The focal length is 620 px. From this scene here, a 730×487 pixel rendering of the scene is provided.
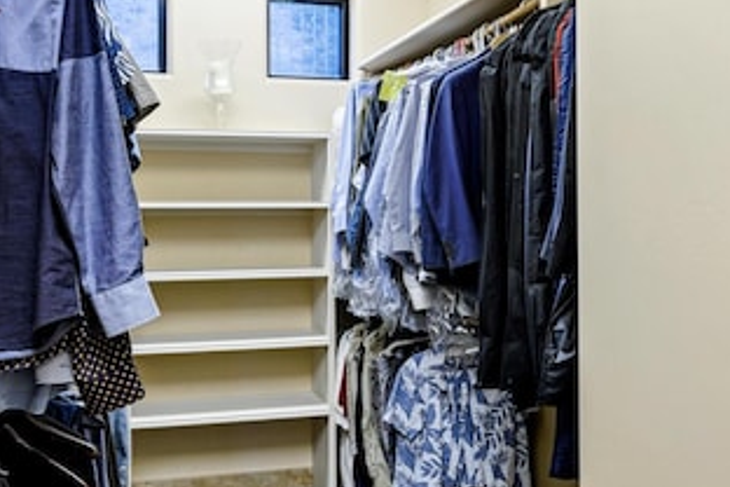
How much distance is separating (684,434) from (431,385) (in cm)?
141

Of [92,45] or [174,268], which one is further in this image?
[174,268]

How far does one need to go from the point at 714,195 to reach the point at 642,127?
0.14 meters

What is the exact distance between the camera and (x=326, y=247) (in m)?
2.79

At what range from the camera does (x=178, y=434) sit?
2.79 metres

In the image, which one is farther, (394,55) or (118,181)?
(394,55)

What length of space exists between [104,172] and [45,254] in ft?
0.61

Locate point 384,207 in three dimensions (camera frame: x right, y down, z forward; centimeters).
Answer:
(5, -13, 215)

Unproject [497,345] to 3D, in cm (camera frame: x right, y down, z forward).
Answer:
(33, 26, 174)

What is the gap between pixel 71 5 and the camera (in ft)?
3.64

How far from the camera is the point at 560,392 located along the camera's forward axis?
155cm

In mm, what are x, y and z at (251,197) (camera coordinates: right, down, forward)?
(-560, -221, 2906)

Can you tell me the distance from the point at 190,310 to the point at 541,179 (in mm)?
1799

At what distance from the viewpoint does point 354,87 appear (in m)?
2.63

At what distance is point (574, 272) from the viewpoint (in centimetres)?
154

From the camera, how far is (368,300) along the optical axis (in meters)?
2.41

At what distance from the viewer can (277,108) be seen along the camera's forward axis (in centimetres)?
291

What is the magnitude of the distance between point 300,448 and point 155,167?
4.90ft

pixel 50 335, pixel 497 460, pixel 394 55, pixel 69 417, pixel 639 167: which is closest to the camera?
pixel 639 167

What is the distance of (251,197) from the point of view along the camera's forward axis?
291 cm

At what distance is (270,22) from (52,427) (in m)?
2.26

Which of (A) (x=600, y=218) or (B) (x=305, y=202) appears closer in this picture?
(A) (x=600, y=218)

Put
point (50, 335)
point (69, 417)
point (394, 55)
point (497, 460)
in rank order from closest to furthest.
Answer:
point (50, 335) → point (69, 417) → point (497, 460) → point (394, 55)
